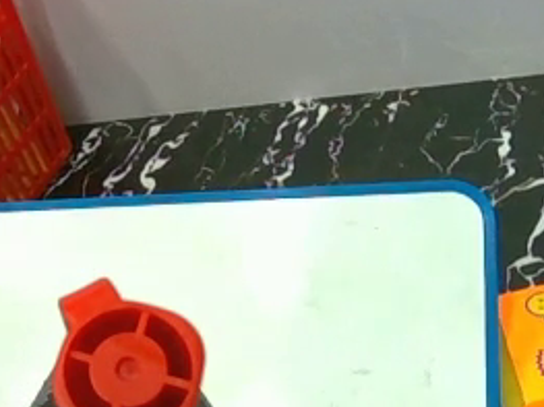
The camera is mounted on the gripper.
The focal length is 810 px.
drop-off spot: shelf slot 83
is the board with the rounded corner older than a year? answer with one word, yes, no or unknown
unknown
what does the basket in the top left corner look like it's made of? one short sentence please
it looks like it's made of plastic.
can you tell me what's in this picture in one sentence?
a white board with a blue edge lies on a black marble-patterned surface, with a red round part in front of it, a red basket at the left and a bright orange item at the right.
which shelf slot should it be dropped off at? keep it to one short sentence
it should go to shelf slot 83.
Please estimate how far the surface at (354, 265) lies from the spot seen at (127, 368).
30 cm
